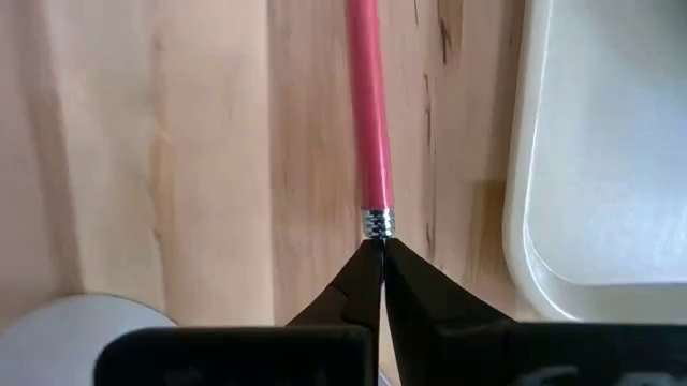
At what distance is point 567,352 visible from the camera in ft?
0.114

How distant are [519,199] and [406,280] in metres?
0.114

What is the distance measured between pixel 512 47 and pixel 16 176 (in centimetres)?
22.0

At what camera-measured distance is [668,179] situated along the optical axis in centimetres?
17.6

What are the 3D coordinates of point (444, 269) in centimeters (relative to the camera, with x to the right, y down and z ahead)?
(4.6, 3.8, 17.3)

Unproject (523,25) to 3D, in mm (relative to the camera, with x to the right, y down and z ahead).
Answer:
(77, -75, 155)

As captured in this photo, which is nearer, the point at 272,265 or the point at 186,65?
the point at 186,65

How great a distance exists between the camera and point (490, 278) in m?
0.177

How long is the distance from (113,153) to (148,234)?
1.47 inches

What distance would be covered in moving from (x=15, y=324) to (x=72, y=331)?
23 mm

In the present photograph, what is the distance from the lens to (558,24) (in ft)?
0.511

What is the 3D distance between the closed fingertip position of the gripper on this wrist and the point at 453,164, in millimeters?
74

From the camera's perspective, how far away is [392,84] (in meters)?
0.153

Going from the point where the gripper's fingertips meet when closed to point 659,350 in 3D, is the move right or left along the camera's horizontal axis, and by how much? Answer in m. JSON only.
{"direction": "right", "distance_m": 0.020}

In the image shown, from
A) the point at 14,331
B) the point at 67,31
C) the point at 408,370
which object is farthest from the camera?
the point at 14,331

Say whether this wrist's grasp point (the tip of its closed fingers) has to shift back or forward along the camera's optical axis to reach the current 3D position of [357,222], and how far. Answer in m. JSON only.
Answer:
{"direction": "forward", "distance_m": 0.055}

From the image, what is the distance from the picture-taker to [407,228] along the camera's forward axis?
16.7 cm

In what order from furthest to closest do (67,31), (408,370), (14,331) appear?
(14,331) > (67,31) > (408,370)

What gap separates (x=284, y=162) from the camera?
0.155m

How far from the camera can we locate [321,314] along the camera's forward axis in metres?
0.061

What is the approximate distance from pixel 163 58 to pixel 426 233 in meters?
0.138

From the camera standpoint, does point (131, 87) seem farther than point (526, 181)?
No

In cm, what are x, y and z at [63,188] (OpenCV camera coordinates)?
(-12.2, -0.2, 14.6)

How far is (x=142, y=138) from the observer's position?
0.479 ft

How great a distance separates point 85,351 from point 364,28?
0.187m

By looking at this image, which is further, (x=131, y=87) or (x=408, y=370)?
(x=131, y=87)

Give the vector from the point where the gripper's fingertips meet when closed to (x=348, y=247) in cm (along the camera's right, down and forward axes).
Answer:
(-1.2, 0.7, 5.7)
